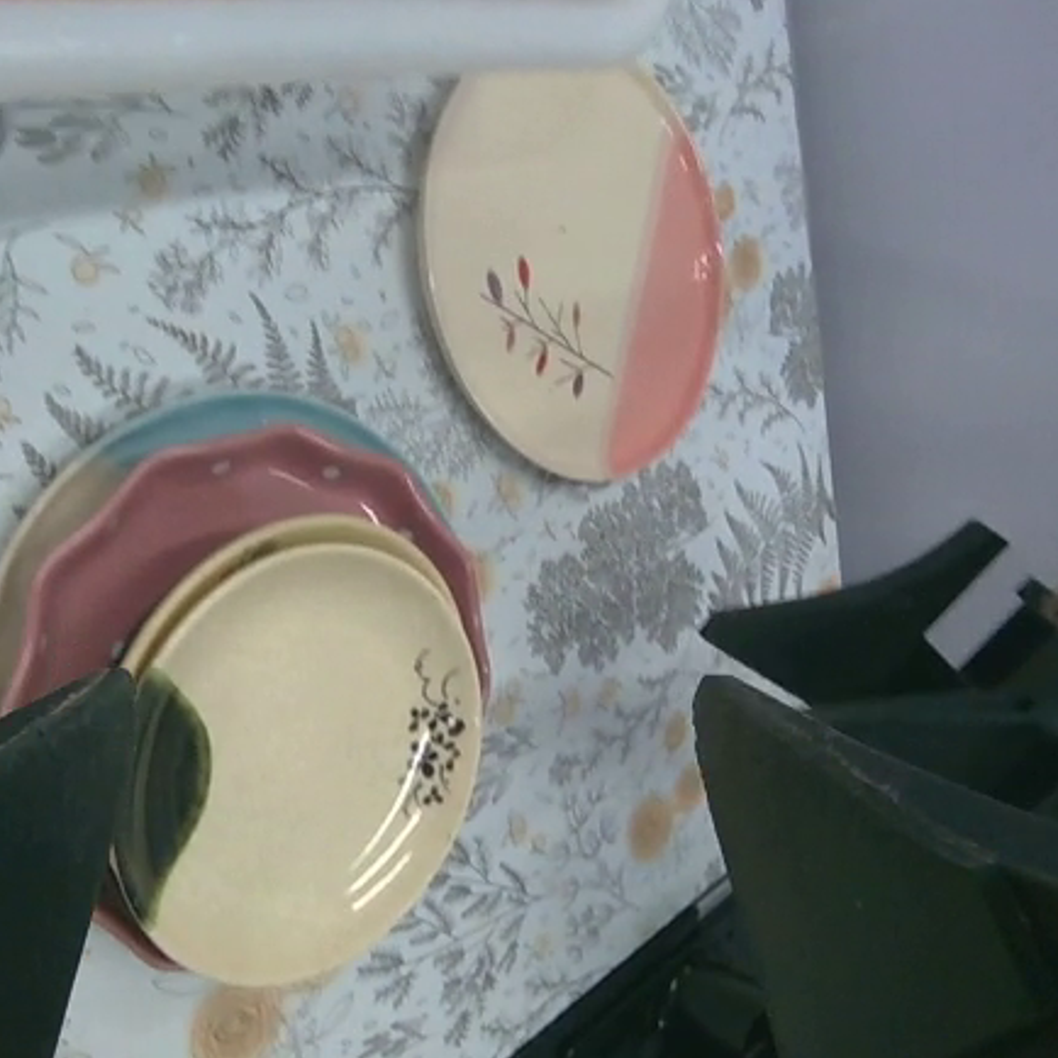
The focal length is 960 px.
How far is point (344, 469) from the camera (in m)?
0.357
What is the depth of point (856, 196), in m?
0.611
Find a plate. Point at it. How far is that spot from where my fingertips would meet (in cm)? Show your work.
Where the fingertips would meet: pixel (413, 695), depth ≈ 14.9 cm
Plate: pixel (325, 674), depth ≈ 33.7 cm
Ahead = object depth − fingertip depth = 33.7 − 14.9 = 18.8 cm
Right of the fingertips ≈ -3.3 cm
Down from the fingertips ≈ 1.5 cm
Straight-line distance = √(ahead² + right² + down²) = √(18.8² + (-3.3)² + 1.5²) = 19.1 cm
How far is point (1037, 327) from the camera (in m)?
0.559
